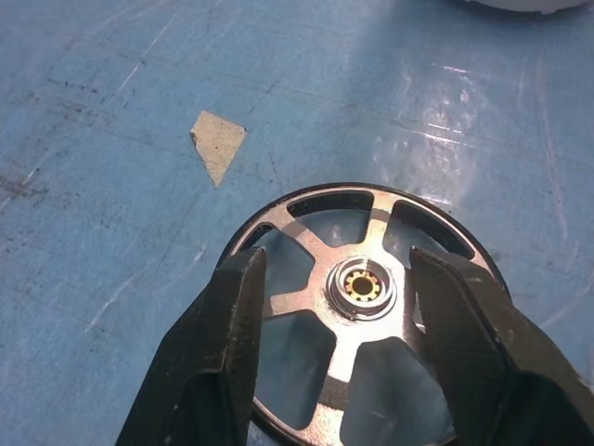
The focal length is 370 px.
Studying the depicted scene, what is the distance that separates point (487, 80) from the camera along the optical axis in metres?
0.153

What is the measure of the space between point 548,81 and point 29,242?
22.3cm

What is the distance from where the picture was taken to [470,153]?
0.141 m

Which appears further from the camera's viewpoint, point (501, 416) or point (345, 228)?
point (345, 228)

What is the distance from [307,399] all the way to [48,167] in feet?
0.482

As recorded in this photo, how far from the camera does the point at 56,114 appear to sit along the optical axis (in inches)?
6.71

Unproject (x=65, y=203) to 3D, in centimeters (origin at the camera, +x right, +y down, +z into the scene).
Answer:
(-9.8, -0.9, 15.1)

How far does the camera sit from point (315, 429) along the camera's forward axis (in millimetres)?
99

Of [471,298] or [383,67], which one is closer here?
[471,298]

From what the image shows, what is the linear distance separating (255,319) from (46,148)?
0.142 metres

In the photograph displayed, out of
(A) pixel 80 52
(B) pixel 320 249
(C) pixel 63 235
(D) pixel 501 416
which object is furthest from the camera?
(A) pixel 80 52

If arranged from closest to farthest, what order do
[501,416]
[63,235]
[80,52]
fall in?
[501,416] < [63,235] < [80,52]

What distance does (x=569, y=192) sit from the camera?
0.429 ft

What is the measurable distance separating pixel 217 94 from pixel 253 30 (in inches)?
1.64

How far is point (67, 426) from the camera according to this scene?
0.117 meters

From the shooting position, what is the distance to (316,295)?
11.1 cm

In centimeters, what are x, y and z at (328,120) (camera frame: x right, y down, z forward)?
(1.2, -4.4, 15.3)

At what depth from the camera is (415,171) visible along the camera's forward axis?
0.140 meters

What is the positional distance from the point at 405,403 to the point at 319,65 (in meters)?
0.140

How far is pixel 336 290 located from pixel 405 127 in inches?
3.11

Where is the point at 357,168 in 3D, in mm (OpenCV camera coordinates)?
(23, -22, 142)

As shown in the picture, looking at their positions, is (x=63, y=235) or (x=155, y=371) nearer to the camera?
(x=155, y=371)

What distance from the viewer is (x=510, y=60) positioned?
0.155 metres
